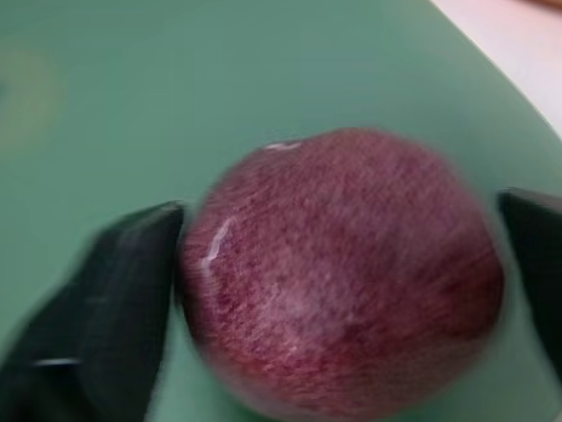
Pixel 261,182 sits 85 mm from the camera.
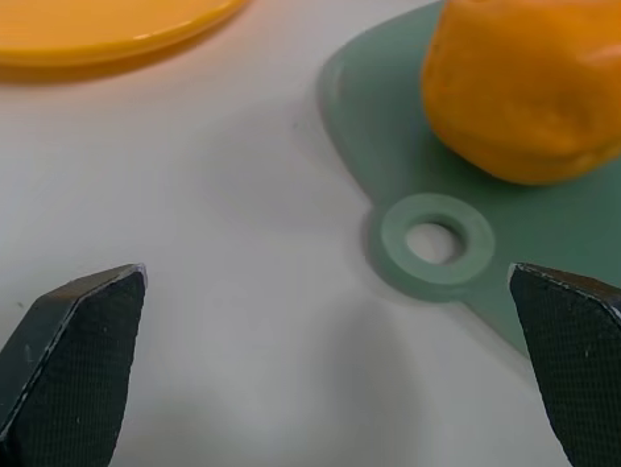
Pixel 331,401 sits 134 mm from the camera.
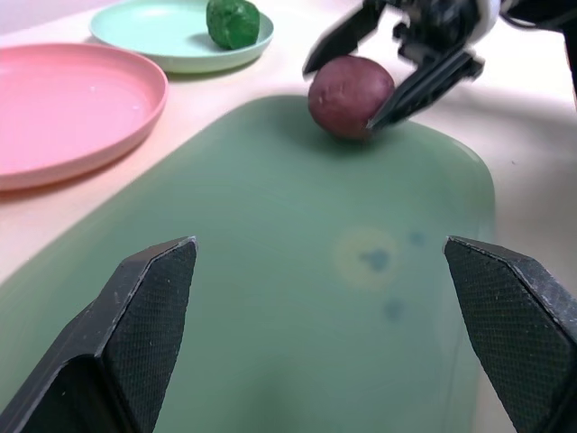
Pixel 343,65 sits 238 mm from the camera.
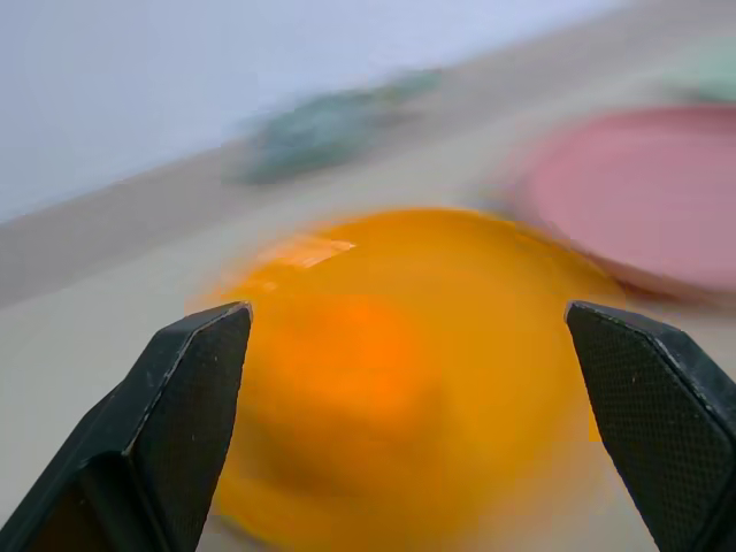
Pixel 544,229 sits 255 mm from the camera.
